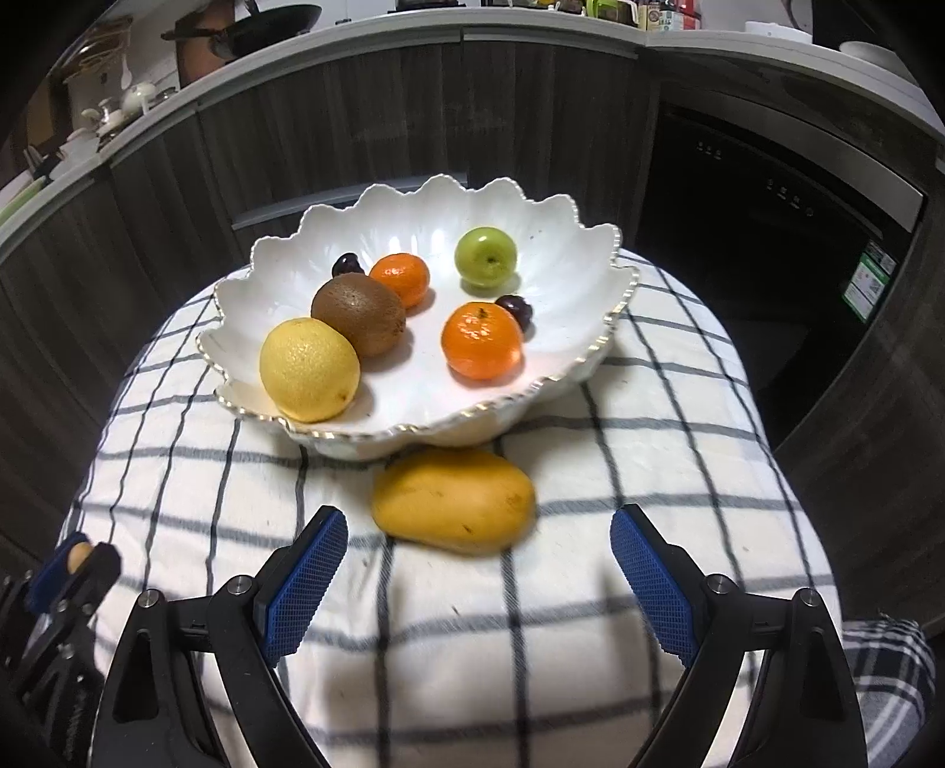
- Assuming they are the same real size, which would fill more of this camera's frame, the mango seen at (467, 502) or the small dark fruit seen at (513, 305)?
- the mango
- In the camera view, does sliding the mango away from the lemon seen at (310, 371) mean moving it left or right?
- right
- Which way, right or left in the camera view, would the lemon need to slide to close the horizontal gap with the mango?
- right
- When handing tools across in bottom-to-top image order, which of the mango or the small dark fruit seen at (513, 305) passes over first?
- the mango
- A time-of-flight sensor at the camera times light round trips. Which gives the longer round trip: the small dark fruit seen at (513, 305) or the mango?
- the small dark fruit
